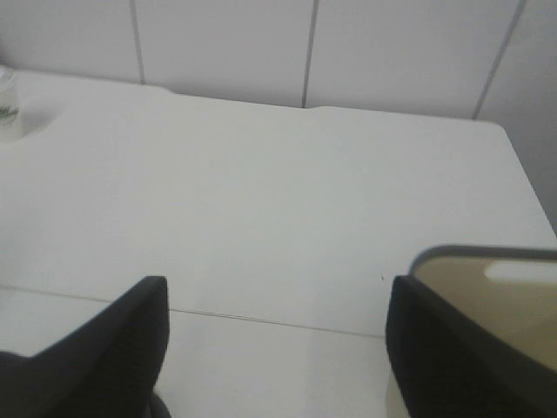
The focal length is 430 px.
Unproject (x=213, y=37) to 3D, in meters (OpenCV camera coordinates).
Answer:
(-0.101, -0.242, 0.678)

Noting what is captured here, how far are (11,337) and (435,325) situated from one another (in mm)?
409

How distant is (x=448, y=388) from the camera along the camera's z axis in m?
0.086

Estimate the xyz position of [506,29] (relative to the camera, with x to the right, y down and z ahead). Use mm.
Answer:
(331, -240, 641)

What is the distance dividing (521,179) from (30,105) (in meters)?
0.724

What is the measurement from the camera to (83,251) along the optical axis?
0.465 metres

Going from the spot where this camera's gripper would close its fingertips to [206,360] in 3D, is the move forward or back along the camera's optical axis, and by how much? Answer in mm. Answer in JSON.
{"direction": "forward", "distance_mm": 262}

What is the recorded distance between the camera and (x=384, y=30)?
2.150 ft

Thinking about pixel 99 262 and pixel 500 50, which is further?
pixel 500 50

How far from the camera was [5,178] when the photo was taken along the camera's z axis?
1.781 feet

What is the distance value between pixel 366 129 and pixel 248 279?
1.117 feet

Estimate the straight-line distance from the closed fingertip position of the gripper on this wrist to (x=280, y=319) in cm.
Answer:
30.9

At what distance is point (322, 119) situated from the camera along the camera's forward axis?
692 millimetres

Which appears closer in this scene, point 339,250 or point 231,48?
point 339,250

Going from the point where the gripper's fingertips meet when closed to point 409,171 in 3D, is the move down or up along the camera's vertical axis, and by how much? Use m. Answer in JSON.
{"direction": "up", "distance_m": 0.063}

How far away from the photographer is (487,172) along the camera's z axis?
61.0 centimetres

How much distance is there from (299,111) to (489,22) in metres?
0.302

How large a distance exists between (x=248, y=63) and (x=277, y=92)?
0.221 ft

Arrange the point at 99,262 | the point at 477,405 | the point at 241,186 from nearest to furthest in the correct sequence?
the point at 477,405
the point at 99,262
the point at 241,186

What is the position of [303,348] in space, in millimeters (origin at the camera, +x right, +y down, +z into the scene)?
(22, 140, 395)

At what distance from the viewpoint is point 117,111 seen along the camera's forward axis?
0.671m

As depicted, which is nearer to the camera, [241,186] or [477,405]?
[477,405]

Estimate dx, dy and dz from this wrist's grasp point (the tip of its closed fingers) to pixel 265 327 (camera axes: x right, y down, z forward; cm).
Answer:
(-1.2, 9.4, 28.9)

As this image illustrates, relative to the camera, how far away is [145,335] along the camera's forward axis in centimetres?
9.9

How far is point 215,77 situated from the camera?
718mm

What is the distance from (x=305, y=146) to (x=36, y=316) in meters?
0.393

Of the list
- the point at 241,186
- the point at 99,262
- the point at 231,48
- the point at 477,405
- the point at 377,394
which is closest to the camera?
the point at 477,405
